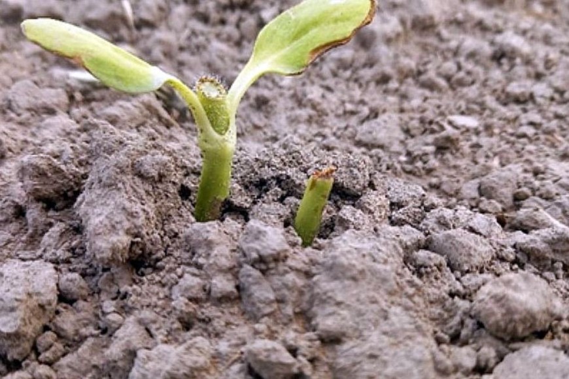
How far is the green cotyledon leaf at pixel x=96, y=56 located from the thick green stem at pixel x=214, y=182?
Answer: 3.5 centimetres
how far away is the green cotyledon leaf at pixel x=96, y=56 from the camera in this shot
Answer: 25.7 centimetres
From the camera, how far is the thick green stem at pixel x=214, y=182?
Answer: 26.9 centimetres
